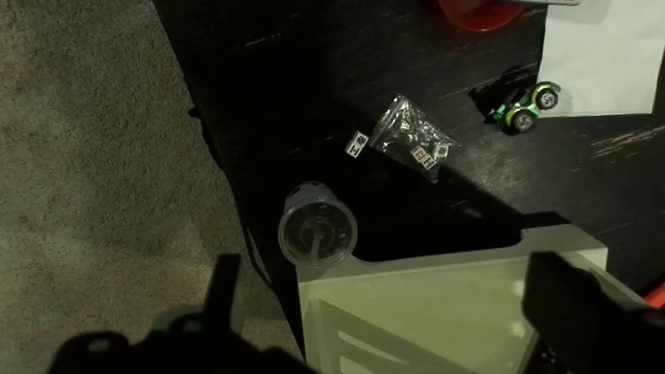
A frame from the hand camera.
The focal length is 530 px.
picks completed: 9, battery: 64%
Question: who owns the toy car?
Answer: can't tell from the photo

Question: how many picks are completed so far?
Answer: 9 picks are completed.

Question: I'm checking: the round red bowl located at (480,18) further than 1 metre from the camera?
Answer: no

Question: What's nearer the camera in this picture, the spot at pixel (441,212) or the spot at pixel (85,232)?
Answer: the spot at pixel (441,212)

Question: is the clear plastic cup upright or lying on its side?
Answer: The clear cup looks upright.

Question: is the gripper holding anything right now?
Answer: No, nothing is visible between the gripper's fingers.

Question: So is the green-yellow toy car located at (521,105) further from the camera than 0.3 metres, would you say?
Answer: yes

